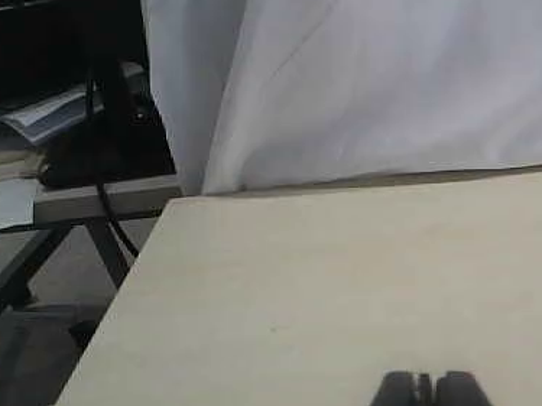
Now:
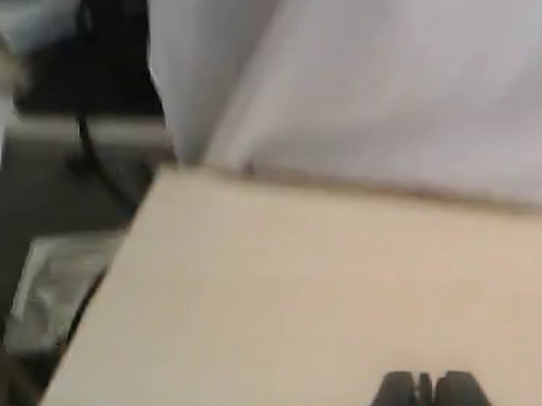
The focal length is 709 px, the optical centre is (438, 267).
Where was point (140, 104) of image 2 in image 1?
[146, 169]
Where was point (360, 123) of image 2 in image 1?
[328, 119]
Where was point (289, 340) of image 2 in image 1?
[288, 268]
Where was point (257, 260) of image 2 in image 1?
[255, 230]
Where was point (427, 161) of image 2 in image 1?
[387, 145]
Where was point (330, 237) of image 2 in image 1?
[314, 210]
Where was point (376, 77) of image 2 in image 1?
[335, 72]
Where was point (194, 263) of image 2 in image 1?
[201, 240]
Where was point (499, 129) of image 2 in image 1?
[439, 102]
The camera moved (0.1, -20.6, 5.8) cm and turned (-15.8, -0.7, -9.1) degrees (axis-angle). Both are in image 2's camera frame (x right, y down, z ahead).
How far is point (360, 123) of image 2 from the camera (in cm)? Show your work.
Same point in image 1: (328, 119)
Lens distortion: small
Corrected for the turn = (328, 119) rotated by (15.8, 0.7, 9.1) degrees = (370, -120)
Shift in y = -120 − 123 = -243 px
Pixels from centre = -120 − 267 = -387 px
Depth = (focal length × move down − pixels from centre × move ahead) ÷ shift = (709 × (-20.6) − (-387) × 5.8) ÷ (-243) = (-14605.4 − (-2244.6)) ÷ (-243) = -12360.8 ÷ (-243) = 50.9 cm
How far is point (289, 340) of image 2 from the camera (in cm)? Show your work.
Same point in image 1: (288, 268)
Lens distortion: small
Corrected for the turn = (288, 268) rotated by (15.8, 0.7, 9.1) degrees = (309, 44)
Shift in y = 44 − 340 = -296 px
Pixels from centre = 44 − 267 = -223 px
Depth = (focal length × move down − pixels from centre × move ahead) ÷ shift = (709 × (-20.6) − (-223) × 5.8) ÷ (-296) = (-14605.4 − (-1293.4)) ÷ (-296) = -13312 ÷ (-296) = 45.0 cm
